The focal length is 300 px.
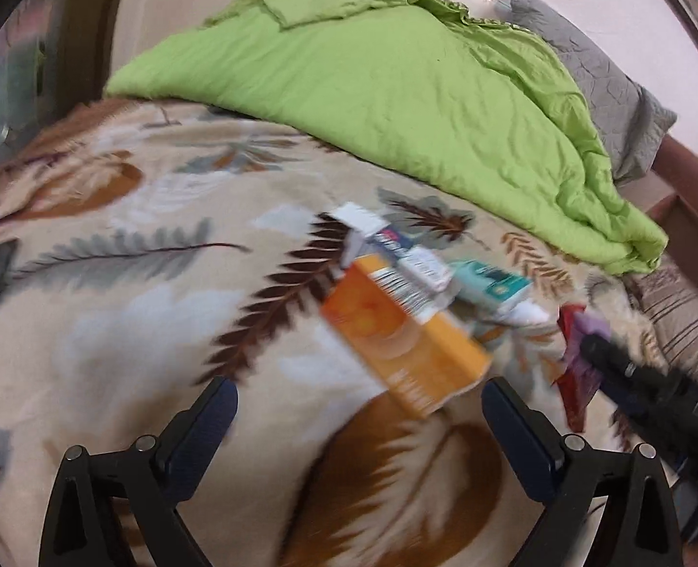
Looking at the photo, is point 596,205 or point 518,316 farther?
point 596,205

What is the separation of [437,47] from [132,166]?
54.6cm

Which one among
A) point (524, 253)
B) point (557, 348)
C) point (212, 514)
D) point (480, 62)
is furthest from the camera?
point (480, 62)

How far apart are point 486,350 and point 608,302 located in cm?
42.1

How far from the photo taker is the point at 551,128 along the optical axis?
0.49m

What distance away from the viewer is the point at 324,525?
0.11 m

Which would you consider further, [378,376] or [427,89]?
[427,89]

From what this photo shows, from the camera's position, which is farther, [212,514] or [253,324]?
[253,324]

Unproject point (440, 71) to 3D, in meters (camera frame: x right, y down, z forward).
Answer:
(0.162, -0.390, 0.426)

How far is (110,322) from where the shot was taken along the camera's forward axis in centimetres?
14.0

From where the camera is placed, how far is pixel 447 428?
0.550ft

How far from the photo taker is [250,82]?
1.172ft

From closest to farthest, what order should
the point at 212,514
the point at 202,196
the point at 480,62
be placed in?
the point at 212,514
the point at 202,196
the point at 480,62

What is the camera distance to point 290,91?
37.4 centimetres

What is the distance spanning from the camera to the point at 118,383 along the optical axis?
0.388 feet

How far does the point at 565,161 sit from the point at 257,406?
0.73 meters

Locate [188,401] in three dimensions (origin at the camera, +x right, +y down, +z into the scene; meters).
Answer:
(-0.083, 0.060, 0.130)

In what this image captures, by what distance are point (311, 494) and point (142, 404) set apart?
3.82 inches

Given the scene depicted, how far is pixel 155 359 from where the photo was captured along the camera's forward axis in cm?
13.7

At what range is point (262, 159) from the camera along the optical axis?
1.061 ft

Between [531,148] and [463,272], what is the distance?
0.46m

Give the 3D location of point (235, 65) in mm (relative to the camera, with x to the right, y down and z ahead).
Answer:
(-178, -336, 343)

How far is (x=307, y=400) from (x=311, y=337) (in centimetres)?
4.3
